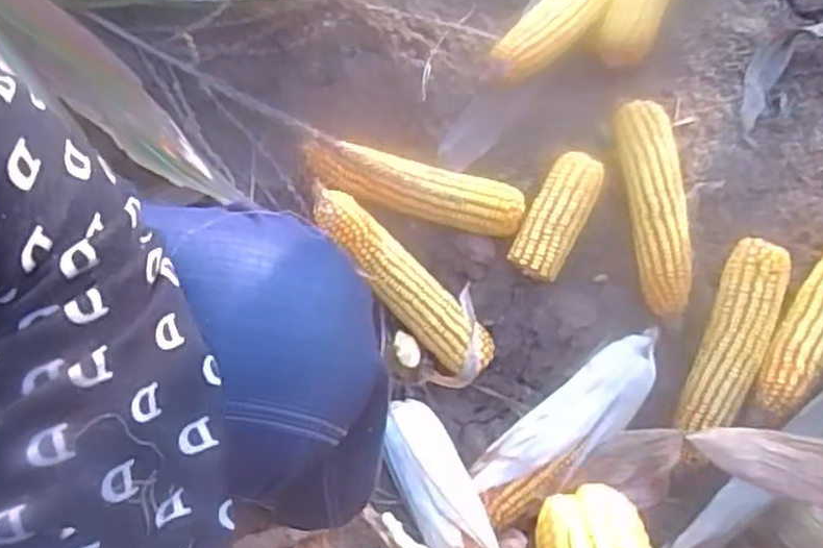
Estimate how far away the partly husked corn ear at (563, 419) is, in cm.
75.2
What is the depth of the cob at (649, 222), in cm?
78.1
